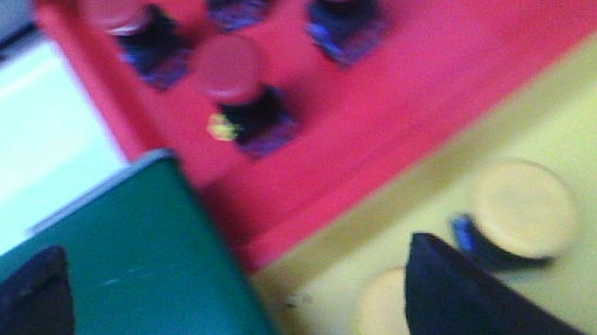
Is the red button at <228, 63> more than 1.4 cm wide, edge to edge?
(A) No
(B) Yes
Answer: B
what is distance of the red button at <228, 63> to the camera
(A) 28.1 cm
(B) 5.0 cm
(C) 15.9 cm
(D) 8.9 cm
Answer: A
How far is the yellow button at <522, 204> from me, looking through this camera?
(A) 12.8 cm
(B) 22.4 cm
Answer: B
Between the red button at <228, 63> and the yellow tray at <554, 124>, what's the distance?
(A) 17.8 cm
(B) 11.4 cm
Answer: A
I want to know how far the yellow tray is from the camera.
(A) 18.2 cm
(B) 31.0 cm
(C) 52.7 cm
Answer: B
